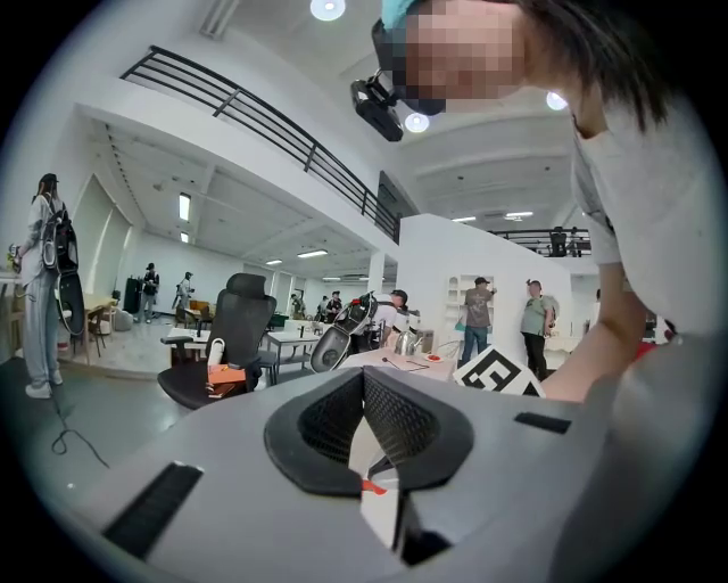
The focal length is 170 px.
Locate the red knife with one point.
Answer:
[372, 486]

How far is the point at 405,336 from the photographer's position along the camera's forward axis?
1226 mm

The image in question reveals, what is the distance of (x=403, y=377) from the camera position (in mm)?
93

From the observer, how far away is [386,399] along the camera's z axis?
0.083 metres

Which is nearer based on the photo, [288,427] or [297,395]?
[288,427]

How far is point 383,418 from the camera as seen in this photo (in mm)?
83

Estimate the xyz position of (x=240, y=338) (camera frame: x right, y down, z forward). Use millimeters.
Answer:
(-912, 366, 1107)

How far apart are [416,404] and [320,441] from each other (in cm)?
4.8

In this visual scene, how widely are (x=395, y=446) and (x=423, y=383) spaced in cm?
3.8

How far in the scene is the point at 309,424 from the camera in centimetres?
6.1

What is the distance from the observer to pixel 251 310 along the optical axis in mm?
1205

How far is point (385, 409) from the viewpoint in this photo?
3.26 inches

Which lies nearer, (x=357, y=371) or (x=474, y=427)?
(x=474, y=427)

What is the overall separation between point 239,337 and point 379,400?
4.641 feet

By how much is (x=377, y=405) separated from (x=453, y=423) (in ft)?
0.164

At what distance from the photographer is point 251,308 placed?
3.975 feet

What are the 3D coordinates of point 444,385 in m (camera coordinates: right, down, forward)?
(0.043, 0.051, 0.080)

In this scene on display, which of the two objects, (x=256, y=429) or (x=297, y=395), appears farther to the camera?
(x=297, y=395)
